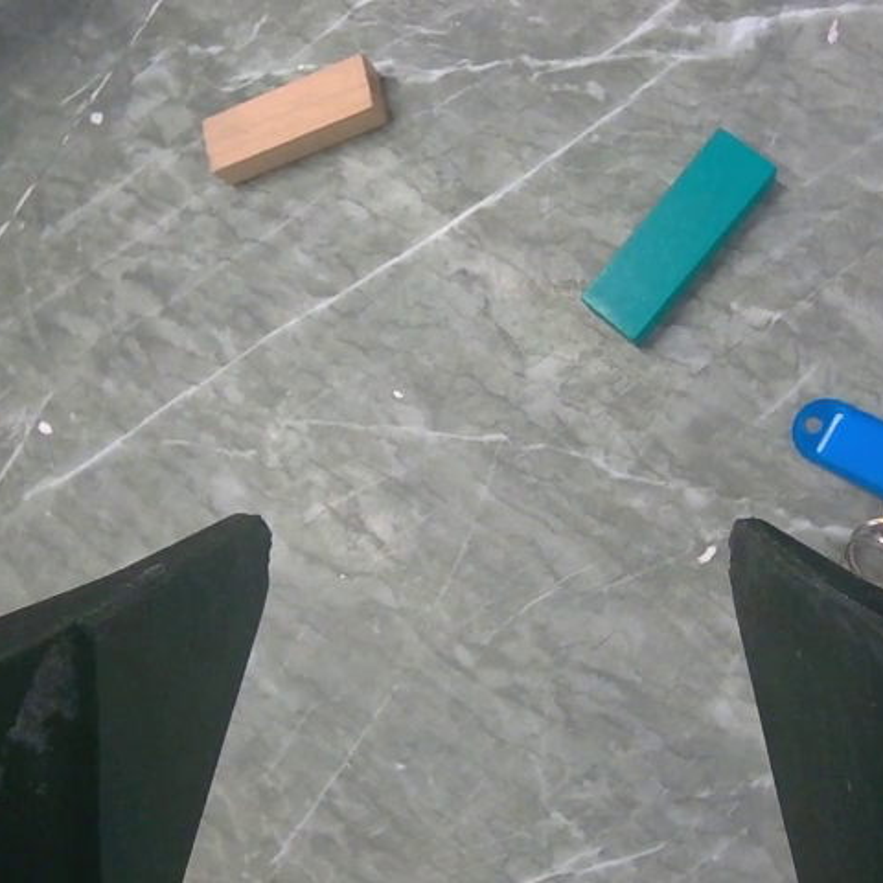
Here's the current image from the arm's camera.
### Is it untrue that the blue key at (852, 442) is not right of the teal block at (707, 203)?
yes

### Turn this picture through a half turn: is the blue key at (852, 442) then on the left or right of it?
left

### If the camera pans left, will the teal block at (707, 203) drift toward the middle of the frame?
no

